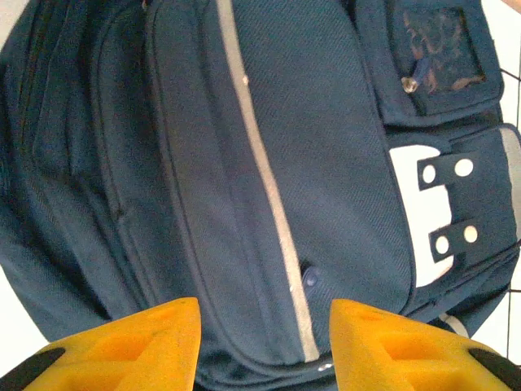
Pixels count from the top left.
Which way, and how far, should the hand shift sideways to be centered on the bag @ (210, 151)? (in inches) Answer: Left: 1.1 in.
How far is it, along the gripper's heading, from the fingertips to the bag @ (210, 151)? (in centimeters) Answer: 10.1 cm.
